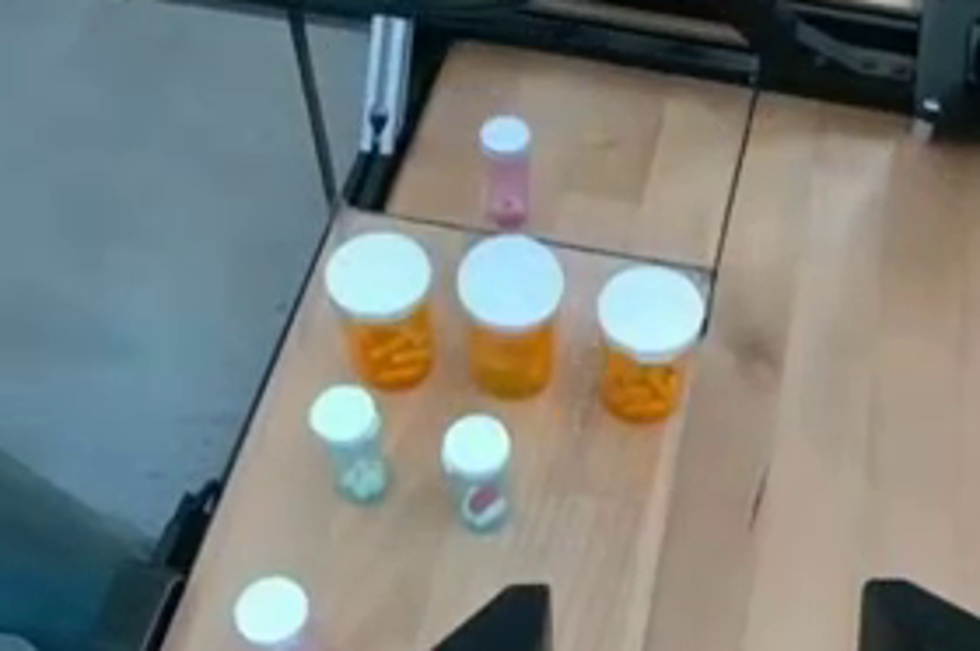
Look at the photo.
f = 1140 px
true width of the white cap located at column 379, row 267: 1.7 in
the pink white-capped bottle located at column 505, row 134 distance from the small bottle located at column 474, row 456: 8.9 in
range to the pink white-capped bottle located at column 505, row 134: 23.7 in
